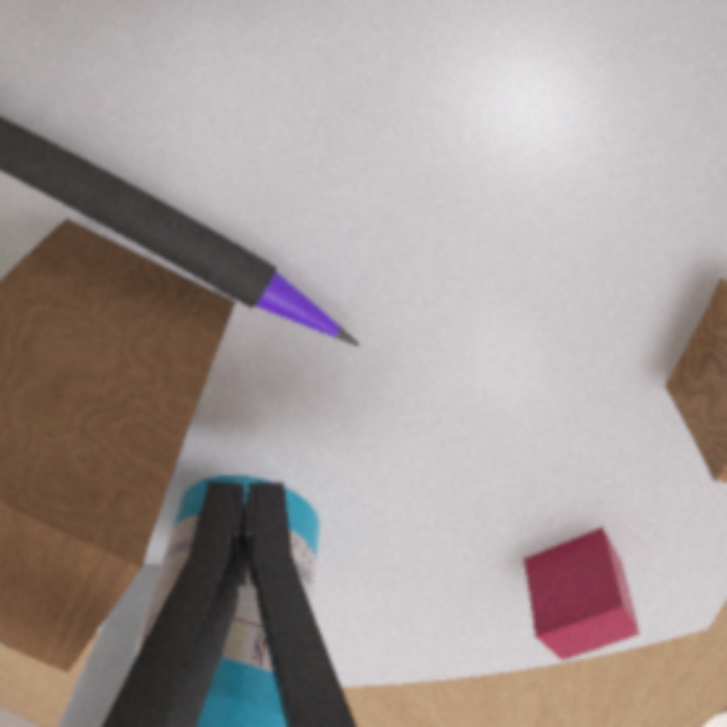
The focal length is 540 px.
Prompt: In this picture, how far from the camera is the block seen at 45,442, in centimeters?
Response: ~7.0 centimeters

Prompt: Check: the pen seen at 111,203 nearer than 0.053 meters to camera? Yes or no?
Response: No

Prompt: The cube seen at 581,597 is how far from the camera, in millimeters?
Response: ~162 millimeters

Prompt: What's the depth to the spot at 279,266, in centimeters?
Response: ~11.8 centimeters

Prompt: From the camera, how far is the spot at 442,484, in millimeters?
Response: ~162 millimeters

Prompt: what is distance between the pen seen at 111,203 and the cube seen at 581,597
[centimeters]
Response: ~18.0 centimeters

